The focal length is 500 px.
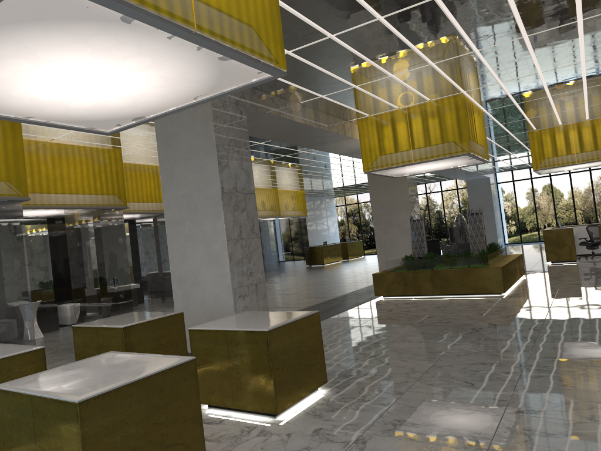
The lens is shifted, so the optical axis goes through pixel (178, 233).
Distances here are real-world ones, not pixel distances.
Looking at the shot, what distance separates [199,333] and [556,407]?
427 cm

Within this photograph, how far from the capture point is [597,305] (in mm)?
11558

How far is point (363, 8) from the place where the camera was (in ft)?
27.1

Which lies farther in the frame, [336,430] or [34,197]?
[34,197]

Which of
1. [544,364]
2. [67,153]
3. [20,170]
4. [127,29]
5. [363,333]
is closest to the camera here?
[127,29]

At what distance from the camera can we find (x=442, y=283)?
15.2 meters

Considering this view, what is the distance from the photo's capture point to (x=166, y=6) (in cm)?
417

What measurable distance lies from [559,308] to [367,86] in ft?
22.6

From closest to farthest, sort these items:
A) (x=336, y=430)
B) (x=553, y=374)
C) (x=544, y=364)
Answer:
(x=336, y=430) → (x=553, y=374) → (x=544, y=364)

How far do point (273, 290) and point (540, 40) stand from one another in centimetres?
1457

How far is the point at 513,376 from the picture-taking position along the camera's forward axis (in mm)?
7067

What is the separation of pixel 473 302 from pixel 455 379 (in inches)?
305

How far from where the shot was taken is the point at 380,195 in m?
21.7

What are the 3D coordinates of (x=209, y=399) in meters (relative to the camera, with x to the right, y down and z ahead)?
(0.41, 2.29, 6.88)

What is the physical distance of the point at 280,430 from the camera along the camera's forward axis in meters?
5.95

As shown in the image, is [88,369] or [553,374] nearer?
[88,369]

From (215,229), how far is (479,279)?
9119mm

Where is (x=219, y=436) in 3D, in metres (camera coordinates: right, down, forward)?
(0.47, 2.42, 5.99)

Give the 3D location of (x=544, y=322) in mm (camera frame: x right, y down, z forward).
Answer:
(7516, 1839, 10291)

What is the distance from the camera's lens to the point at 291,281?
26.9m

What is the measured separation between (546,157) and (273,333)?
22.1 meters

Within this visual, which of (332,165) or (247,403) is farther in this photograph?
(332,165)

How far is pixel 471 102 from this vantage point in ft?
50.5
